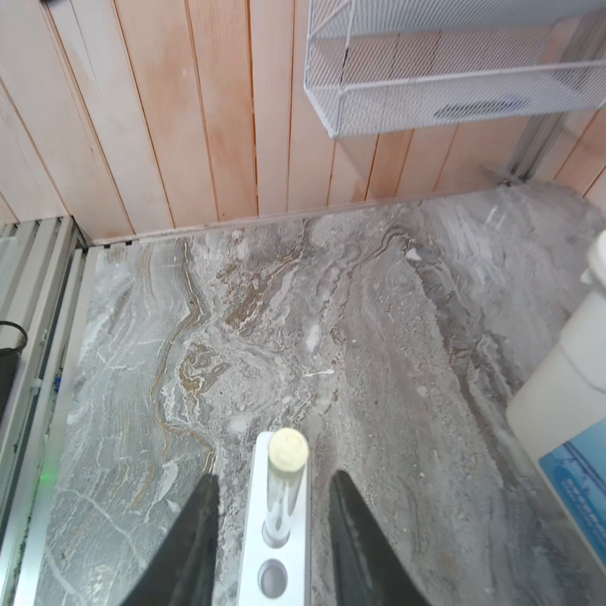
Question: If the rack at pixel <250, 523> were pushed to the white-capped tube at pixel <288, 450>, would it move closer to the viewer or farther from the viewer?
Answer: Closer

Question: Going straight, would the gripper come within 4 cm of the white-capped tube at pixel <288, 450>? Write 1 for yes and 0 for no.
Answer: 1

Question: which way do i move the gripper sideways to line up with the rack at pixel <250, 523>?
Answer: Left

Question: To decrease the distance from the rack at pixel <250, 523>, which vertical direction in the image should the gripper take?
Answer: Down

